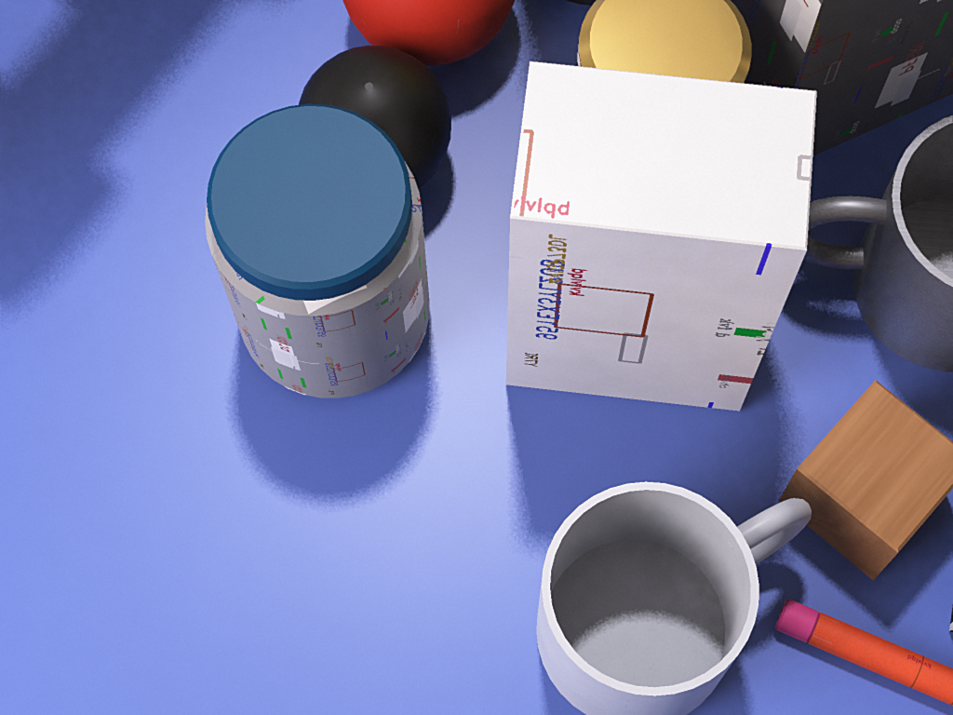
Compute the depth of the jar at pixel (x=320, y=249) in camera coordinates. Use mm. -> About 647 mm from the camera.
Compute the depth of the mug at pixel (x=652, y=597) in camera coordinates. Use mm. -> About 720 mm from the camera.
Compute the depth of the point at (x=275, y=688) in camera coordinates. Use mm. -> About 713 mm from the camera.
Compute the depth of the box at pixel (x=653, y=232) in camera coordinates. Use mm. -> About 594 mm from the camera.
